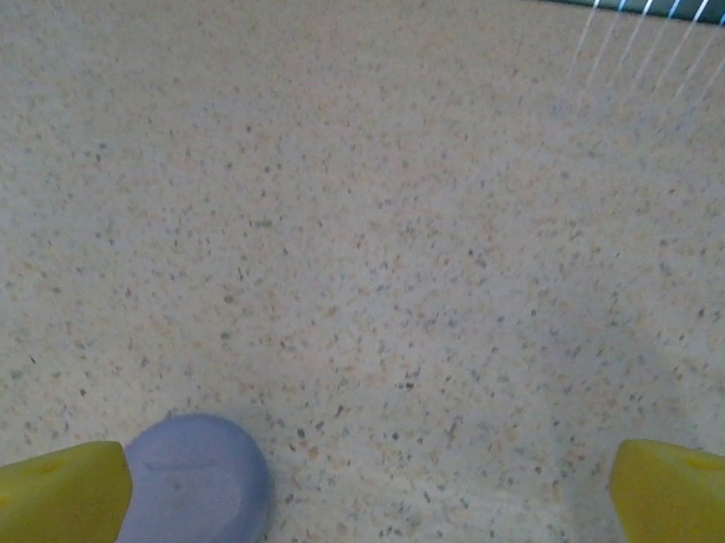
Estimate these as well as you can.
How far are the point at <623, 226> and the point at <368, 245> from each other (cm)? A string stretched from the point at <623, 226> to the point at <368, 245> would measure 12.5 cm.
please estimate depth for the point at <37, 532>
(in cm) The z-distance from the camera to the point at <37, 532> is 6.9 cm.
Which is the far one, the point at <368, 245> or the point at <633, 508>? In this photo, of the point at <368, 245> and the point at <633, 508>, the more distant one is the point at <368, 245>.
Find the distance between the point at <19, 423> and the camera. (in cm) From where the picture was taken, the point at <19, 423> is about 16.8 cm away.
